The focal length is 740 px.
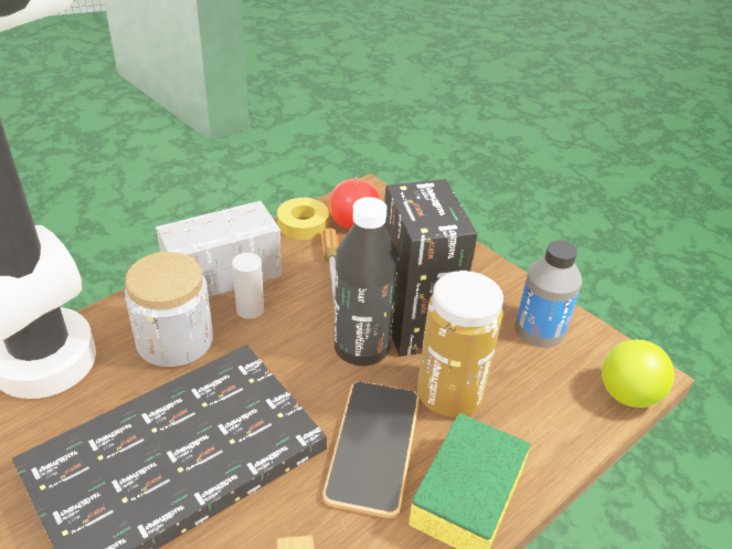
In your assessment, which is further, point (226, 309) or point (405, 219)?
point (226, 309)

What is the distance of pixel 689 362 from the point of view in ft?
5.376

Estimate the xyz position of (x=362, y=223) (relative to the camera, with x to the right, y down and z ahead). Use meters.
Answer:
(-0.003, -0.047, 0.678)

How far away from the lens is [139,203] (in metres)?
1.991

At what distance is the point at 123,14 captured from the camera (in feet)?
7.648

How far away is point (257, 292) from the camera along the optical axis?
31.63 inches

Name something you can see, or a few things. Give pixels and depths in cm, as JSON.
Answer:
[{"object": "box", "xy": [168, 458], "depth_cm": 65.5}, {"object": "phone", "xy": [372, 450], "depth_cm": 69.0}, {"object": "screwdriver", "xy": [329, 252], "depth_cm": 89.2}]

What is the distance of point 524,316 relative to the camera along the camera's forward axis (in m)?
0.802

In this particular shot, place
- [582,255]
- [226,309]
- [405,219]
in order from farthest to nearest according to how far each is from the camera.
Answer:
[582,255]
[226,309]
[405,219]

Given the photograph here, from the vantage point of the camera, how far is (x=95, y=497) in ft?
2.039

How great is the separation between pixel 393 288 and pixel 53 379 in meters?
0.346

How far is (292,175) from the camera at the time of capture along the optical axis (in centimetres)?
212.8

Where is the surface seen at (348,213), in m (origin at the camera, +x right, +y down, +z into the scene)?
(-0.022, -0.075, 0.919)

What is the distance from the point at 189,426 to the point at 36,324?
17.7cm

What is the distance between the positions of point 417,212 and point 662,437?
1001 millimetres

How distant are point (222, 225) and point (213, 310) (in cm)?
9.7

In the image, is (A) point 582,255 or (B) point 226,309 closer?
(B) point 226,309

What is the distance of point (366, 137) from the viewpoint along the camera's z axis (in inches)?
90.71
